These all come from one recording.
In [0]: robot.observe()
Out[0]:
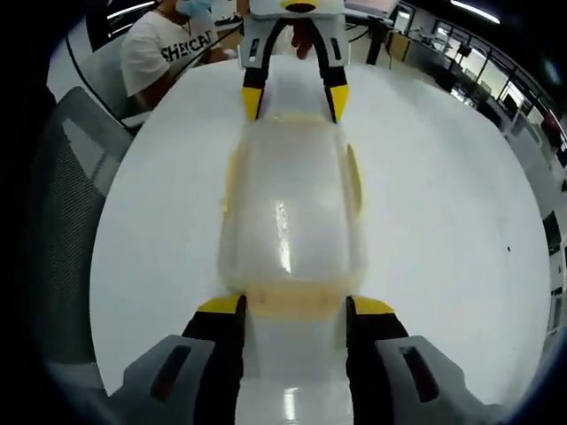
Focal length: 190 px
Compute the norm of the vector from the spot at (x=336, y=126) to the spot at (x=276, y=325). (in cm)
about 21.2 centimeters

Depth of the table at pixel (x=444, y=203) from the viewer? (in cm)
about 16.3 centimeters

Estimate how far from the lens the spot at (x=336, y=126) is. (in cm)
about 20.1 centimeters

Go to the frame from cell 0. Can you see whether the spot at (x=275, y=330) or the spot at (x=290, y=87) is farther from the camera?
the spot at (x=290, y=87)

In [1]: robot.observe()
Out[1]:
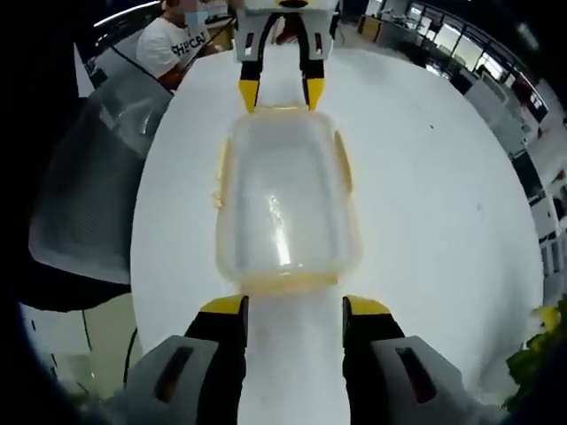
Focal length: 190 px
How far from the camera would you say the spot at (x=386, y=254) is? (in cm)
about 20.0 centimeters

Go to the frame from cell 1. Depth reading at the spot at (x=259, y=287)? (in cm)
about 18.6 centimeters

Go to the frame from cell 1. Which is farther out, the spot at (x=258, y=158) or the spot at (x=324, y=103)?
the spot at (x=324, y=103)

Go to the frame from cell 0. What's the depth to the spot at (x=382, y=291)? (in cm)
about 12.5 centimeters

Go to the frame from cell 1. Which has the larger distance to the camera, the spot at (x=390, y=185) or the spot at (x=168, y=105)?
the spot at (x=168, y=105)

